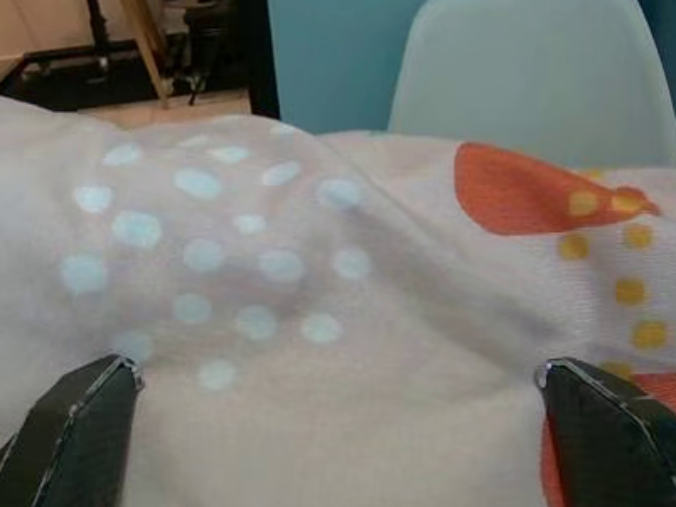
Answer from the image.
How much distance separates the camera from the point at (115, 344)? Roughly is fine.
110 mm
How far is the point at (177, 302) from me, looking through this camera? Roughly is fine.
112 mm
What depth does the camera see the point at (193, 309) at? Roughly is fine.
112 mm
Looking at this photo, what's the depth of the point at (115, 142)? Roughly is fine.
127 mm
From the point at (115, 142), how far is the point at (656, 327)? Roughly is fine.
99 mm
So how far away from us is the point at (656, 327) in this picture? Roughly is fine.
115 mm
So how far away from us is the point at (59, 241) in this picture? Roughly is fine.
110 mm
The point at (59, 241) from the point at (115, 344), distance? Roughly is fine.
19 mm
